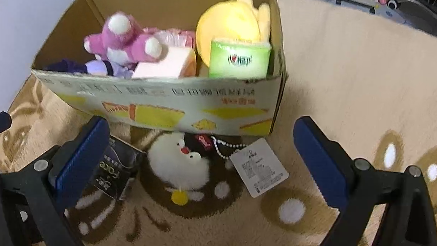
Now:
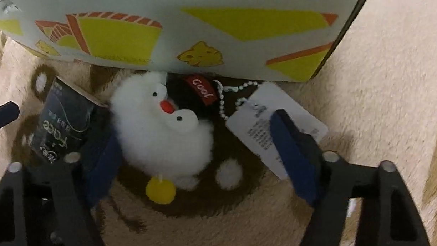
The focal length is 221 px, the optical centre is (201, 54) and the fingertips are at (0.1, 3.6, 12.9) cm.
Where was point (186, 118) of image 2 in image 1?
[195, 156]
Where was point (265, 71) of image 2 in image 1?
[240, 131]
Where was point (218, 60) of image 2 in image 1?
[213, 126]
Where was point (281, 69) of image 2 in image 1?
[249, 130]
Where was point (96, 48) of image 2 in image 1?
[140, 118]
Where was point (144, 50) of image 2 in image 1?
[173, 122]
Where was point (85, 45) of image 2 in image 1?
[133, 116]
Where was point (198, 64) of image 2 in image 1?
[202, 128]
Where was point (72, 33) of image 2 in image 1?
[128, 111]
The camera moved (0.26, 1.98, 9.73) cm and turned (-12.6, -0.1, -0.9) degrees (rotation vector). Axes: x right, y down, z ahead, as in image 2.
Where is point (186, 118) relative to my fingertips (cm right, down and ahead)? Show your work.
Match in image 1: (195, 156)
Lens distortion: too large to triangulate
Depth ~ 11.4 cm
Right of the camera = (x - centre x) * depth / focal length = (186 - 201) * 11.4 / 221 = -0.8 cm
Down from the camera = (y - centre y) * depth / focal length = (118 - 54) * 11.4 / 221 = 3.3 cm
From the fingertips = (right, down, depth) - fingertips = (-0.8, 3.3, 11.4) - (0.1, 3.6, 12.9) = (-0.9, -0.3, -1.5) cm
If I closed now, would that point be between the fingertips? yes
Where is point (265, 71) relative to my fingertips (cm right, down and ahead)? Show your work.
Match in image 1: (240, 131)
Lens distortion: small
Without the rotation = (240, 131) rotated by (12.6, 0.1, 0.9) degrees = (238, 80)
Parallax in x = 238 - 265 = -27 px
Pixels from centre = 238 - 201 = 37 px
Depth = (focal length * move right - pixels from centre * move ahead) / parallax = (221 * 0.26 - 37 * 9.73) / (-27) = (57.46 - 360.01) / (-27) = -302.55 / (-27) = 11.2 cm
Right of the camera = (x - centre x) * depth / focal length = (265 - 201) * 11.2 / 221 = 3.2 cm
Down from the camera = (y - centre y) * depth / focal length = (71 - 54) * 11.2 / 221 = 0.9 cm
From the fingertips = (right, down, depth) - fingertips = (3.2, 0.9, 11.2) - (0.1, 3.6, 12.9) = (3.1, -2.7, -1.7) cm
If I closed now, would that point be between the fingertips? no
